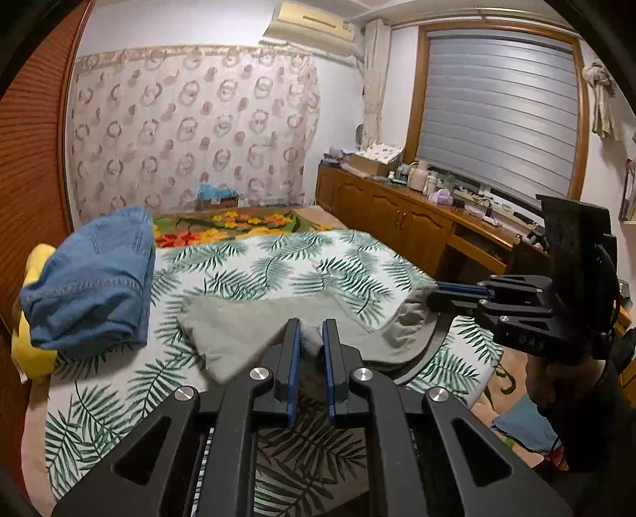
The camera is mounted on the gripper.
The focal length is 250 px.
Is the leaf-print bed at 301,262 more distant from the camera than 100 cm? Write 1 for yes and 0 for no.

0

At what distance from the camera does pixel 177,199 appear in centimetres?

178.0

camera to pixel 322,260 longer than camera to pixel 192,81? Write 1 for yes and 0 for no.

0

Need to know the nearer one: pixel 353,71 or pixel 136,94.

pixel 136,94

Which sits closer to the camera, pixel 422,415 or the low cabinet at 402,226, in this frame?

pixel 422,415

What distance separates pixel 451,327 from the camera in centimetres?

33.9

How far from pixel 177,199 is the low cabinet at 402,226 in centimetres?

176.0

